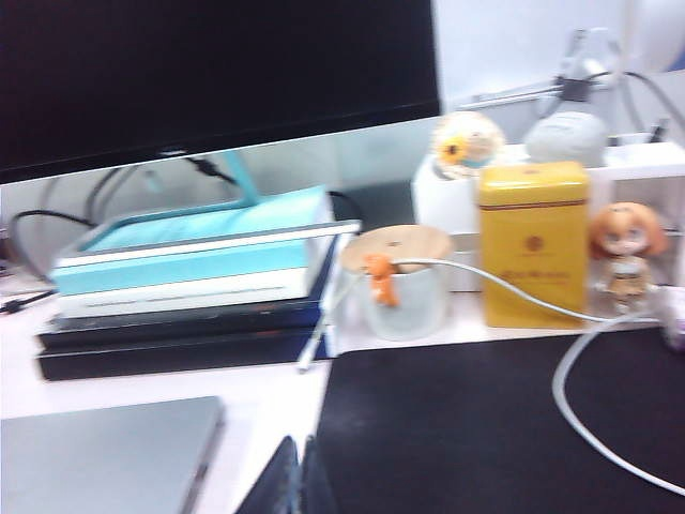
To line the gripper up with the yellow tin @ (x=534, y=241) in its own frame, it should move 15 centimetres to the right and 12 centimetres down.
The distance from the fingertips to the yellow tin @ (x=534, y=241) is 34 centimetres.
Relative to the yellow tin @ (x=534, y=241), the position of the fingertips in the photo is lower.
